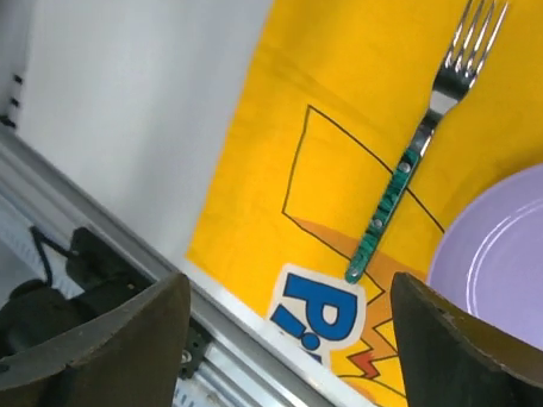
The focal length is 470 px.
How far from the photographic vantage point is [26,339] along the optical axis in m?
0.380

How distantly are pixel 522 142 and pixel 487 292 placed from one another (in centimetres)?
10.1

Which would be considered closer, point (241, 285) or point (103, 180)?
point (241, 285)

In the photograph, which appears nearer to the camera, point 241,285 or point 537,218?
point 537,218

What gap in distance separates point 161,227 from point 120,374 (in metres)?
0.383

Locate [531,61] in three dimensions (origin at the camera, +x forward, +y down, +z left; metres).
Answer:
(0.267, -0.084, -0.154)

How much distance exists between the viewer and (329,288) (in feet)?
1.243

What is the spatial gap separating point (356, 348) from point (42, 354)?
12.86 inches

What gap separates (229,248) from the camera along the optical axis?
1.392 feet

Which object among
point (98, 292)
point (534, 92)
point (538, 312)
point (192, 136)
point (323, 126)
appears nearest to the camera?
point (534, 92)

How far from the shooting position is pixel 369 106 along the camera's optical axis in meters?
0.326

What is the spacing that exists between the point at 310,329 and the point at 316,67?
0.215m

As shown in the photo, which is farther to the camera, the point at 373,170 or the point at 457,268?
the point at 373,170

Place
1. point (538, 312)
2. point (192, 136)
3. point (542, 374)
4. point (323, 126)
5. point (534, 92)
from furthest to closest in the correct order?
1. point (192, 136)
2. point (323, 126)
3. point (538, 312)
4. point (534, 92)
5. point (542, 374)

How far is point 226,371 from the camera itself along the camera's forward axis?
0.467m

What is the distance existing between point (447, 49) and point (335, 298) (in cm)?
20.5

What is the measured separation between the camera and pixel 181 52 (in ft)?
1.323

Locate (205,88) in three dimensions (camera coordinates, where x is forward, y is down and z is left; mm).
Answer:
(398, -96, 55)

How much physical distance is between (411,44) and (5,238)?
0.557 meters

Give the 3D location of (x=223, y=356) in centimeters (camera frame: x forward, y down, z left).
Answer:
(46.4, 15.3, 4.8)

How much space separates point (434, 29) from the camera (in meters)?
0.292

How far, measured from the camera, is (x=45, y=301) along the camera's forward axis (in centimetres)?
40.5

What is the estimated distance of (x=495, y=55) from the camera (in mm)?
276
